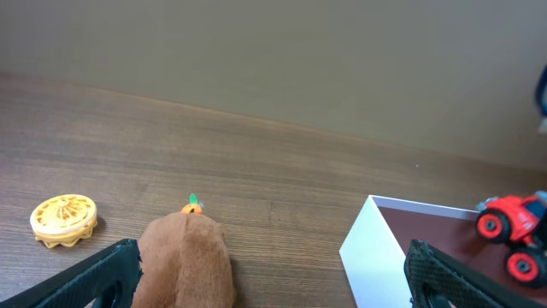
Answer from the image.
**Question:** In the end effector frame, what up/down move lines me up with the plush in millimetres? A rough figure will do. Don't use digits.
**Answer:** Seventy-nine millimetres down.

**Question:** Identify whether the plush is left or right of the gripper in the image.
**Answer:** Left.

**Question:** How far must I push the gripper forward so the fingertips line up with the plush in millimetres? A rough figure will do. Don't use digits.
**Answer:** Sixty-three millimetres.

